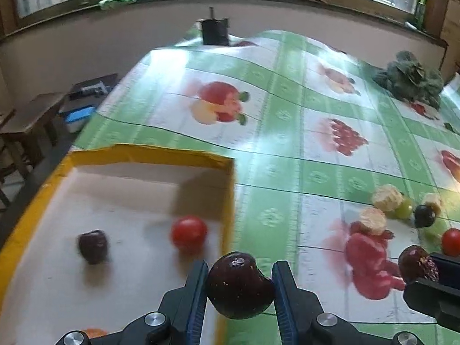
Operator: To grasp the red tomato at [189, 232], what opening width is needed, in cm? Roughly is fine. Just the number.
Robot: 3
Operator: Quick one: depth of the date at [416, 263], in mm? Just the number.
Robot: 117
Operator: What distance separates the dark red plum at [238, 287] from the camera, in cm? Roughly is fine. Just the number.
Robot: 11
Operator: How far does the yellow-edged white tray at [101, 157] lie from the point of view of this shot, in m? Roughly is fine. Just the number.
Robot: 0.26
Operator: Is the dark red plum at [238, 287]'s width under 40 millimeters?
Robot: Yes
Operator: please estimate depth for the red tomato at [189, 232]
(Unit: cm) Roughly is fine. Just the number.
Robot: 22
